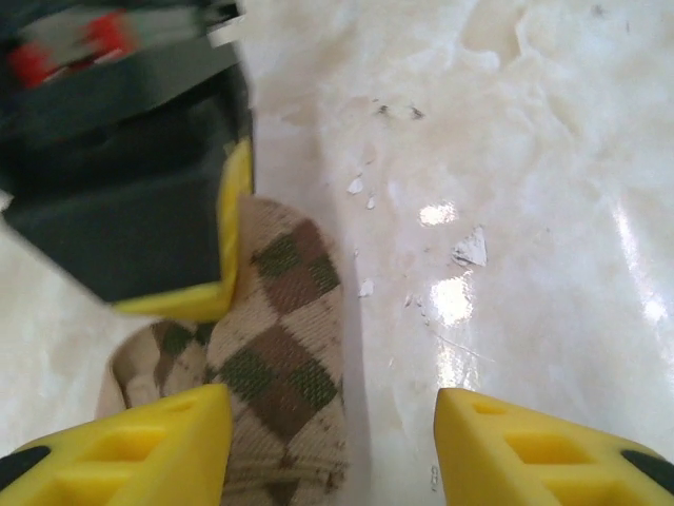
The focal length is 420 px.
- the surface at x=28, y=390 camera distance: 20 centimetres
- real distance the surface at x=305, y=155 to the surface at x=321, y=380: 12 centimetres
- real distance the surface at x=622, y=38 to the surface at x=572, y=63: 2 centimetres
